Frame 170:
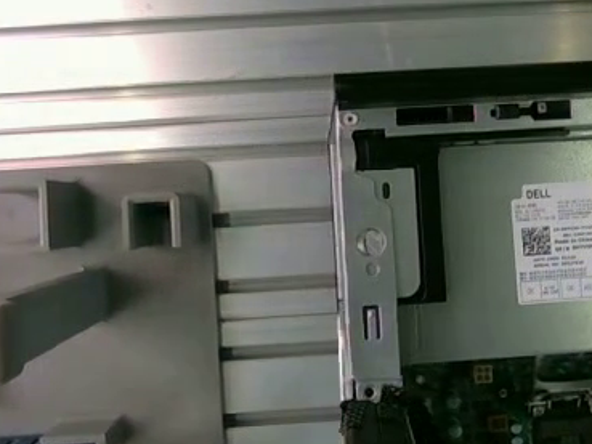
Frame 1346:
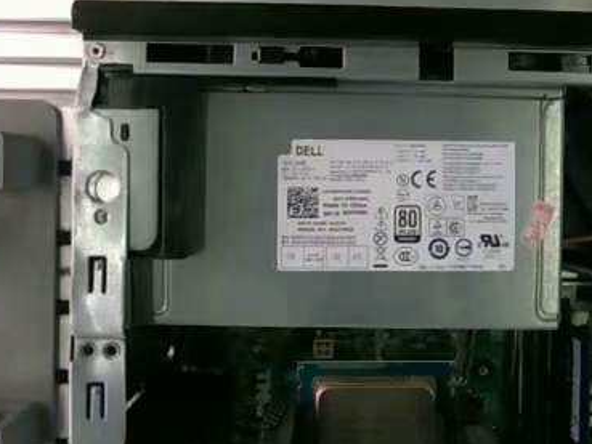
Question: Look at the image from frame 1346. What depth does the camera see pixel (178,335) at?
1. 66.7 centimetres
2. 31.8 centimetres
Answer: 2.

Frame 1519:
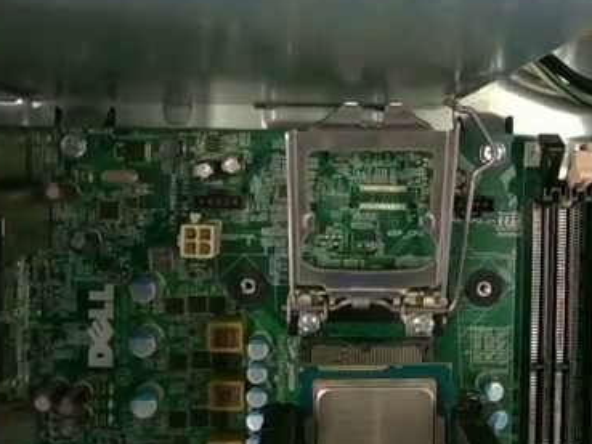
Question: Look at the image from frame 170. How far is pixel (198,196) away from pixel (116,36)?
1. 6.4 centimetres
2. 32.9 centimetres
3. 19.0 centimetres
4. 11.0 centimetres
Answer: 4.

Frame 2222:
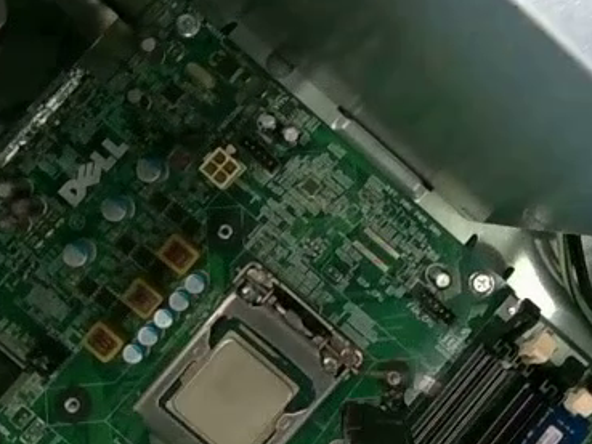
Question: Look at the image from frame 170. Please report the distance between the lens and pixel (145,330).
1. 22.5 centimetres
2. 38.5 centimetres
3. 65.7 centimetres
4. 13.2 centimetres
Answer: 2.

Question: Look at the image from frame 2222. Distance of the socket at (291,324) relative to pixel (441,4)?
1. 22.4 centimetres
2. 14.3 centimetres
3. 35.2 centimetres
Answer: 2.

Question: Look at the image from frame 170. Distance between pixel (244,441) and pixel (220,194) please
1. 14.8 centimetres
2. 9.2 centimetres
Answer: 1.

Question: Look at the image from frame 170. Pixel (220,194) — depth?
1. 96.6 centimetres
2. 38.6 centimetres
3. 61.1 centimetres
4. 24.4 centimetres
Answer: 2.

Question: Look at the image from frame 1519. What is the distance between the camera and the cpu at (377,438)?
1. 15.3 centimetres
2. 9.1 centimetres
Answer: 1.

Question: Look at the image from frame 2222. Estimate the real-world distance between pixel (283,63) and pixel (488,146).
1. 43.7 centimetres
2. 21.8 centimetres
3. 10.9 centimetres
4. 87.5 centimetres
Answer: 3.

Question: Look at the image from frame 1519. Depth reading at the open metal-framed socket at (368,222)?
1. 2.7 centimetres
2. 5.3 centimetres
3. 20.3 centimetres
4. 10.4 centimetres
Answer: 3.

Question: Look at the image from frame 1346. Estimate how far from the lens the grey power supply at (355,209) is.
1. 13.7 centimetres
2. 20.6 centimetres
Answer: 2.

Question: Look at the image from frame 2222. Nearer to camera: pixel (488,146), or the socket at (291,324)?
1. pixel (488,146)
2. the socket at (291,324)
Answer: 1.

